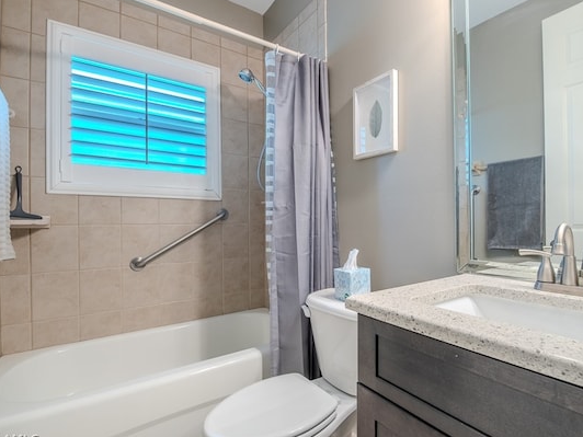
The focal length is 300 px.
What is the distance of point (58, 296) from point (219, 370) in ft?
3.38

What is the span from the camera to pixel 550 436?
1.29 feet

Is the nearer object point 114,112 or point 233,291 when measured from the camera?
point 114,112

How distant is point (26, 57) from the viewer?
5.39ft

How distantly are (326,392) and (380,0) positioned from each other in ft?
5.49

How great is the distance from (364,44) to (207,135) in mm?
1151

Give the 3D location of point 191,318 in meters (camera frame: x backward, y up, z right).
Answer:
(-2.04, -0.65, -0.65)

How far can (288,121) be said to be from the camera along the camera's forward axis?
1489 mm

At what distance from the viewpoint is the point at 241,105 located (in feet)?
7.21

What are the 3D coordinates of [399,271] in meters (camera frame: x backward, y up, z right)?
(-1.29, -0.23, 0.47)

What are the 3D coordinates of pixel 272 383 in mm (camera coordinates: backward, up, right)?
(-1173, -632, -69)

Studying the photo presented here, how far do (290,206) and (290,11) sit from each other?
1427 millimetres

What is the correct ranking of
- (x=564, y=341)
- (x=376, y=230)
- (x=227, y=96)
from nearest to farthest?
(x=564, y=341), (x=376, y=230), (x=227, y=96)

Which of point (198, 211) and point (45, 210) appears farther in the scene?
point (198, 211)

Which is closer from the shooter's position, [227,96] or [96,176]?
[96,176]

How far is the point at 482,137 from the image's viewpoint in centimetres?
100

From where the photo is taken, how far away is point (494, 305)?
2.60 feet

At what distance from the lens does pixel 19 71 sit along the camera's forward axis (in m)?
1.63

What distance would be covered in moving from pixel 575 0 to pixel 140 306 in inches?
91.2

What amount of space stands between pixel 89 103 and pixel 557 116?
214 cm

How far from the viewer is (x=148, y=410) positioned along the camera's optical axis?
119cm

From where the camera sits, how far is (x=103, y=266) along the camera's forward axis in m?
1.80

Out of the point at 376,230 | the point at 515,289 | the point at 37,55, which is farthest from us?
the point at 37,55
